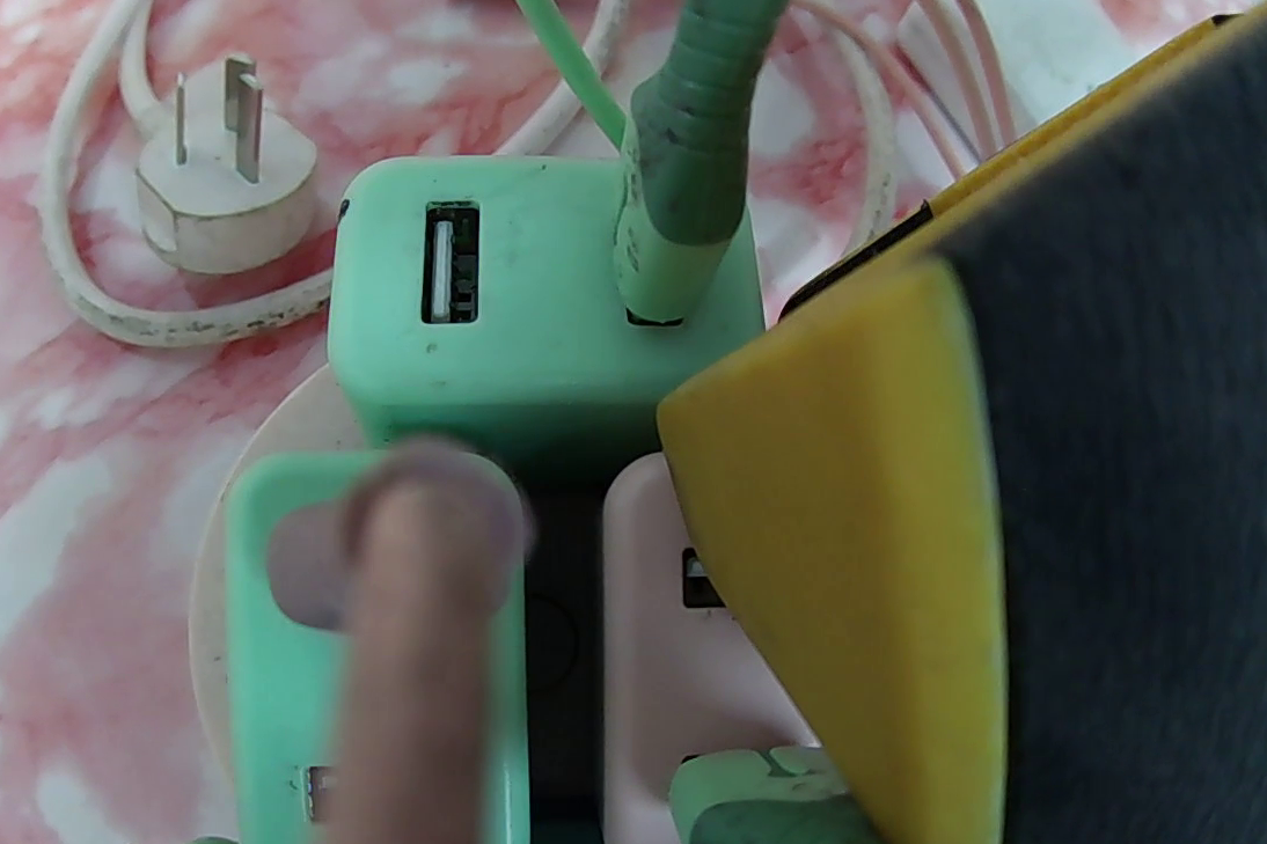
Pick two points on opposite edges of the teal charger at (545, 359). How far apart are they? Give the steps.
True size ≈ 3.1 cm
Endpoints: (541, 478), (552, 158)
Size in pixels = √((552 - 541)² + (478 - 158)²) = 320 px
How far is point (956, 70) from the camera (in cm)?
15.9
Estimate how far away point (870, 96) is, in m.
0.170
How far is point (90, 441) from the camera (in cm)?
13.9
